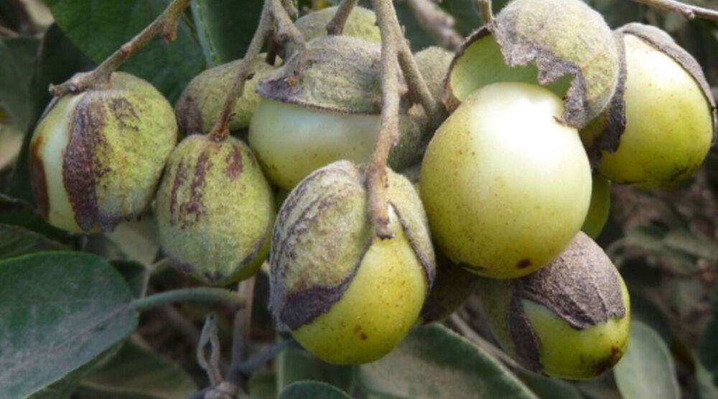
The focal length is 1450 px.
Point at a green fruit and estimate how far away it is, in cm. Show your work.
Location: (348, 265)
Edge pixels: (345, 161), (350, 363)
Size in the image = √((350 - 345)² + (363 - 161)²) = 202 px
Real size ≈ 2.4 cm
Depth = focal length · real size / size in the image = 1450 · 2.4 / 202 = 17.2 cm
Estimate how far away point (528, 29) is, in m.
0.183
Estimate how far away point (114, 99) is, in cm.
19.6
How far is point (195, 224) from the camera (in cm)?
18.9
